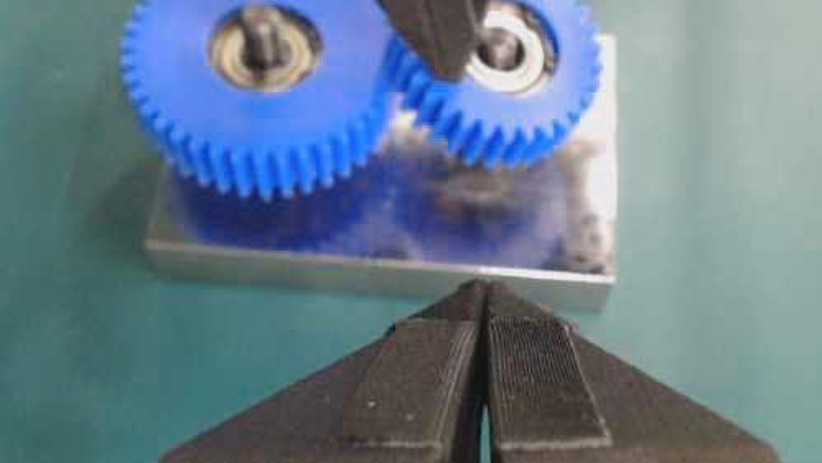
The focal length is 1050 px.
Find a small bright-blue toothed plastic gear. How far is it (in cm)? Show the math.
Location: (251, 144)
Edges: (122, 68), (380, 74)
Apparent size = √((380 − 122)² + (74 − 68)²) = 258 px
Real size ≈ 7.8 cm
Distance from the camera = focal length × real size ÷ apparent size = 1050 × 7.8 ÷ 258 = 31.7 cm
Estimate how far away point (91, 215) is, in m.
0.359
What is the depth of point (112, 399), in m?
0.331
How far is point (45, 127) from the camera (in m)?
0.374
